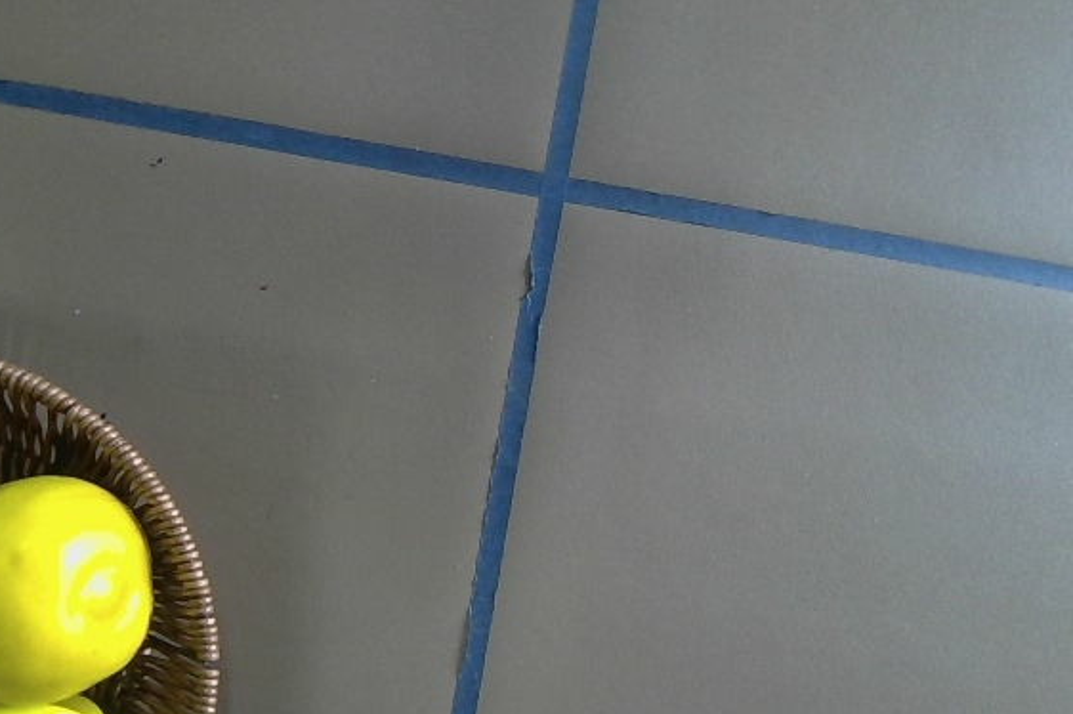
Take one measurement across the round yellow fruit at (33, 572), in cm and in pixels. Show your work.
Physical span ≈ 7.3 cm
Endpoints: (3, 486), (76, 691)
Span in the image = √((76 - 3)² + (691 - 486)²) = 218 px
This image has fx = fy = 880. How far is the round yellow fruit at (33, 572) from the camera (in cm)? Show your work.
Depth = focal length × physical span / span in the image = 880 × 7.3 / 218 = 29.5 cm
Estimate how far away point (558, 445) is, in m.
0.366
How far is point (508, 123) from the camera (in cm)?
35.7
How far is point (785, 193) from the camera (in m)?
0.363
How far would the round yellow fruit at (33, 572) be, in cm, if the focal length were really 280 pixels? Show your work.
Depth = focal length × physical span / span in the image = 280 × 7.3 / 218 = 9.4 cm
